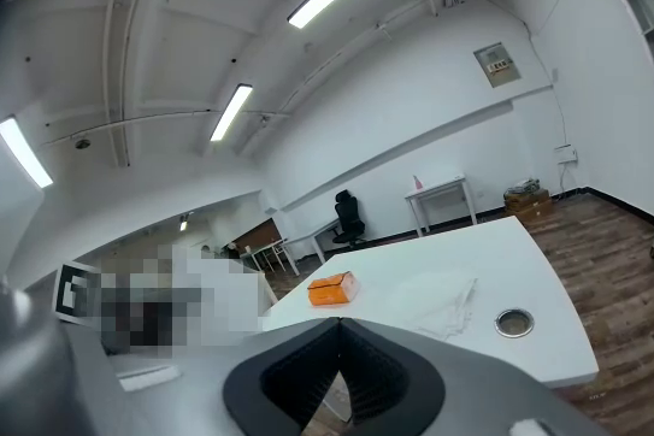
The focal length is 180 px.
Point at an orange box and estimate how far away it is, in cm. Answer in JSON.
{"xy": [340, 288], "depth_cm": 46.9}
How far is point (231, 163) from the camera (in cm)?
319.9
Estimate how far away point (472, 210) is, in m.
1.733
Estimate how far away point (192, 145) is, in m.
2.464
